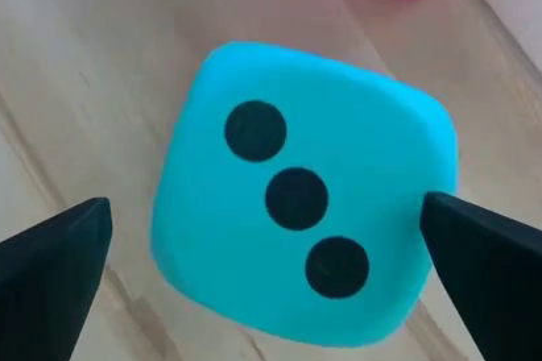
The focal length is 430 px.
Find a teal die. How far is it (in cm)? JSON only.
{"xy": [296, 208], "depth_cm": 11.8}
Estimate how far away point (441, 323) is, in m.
0.189
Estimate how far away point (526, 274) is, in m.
0.074
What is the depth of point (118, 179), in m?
0.207
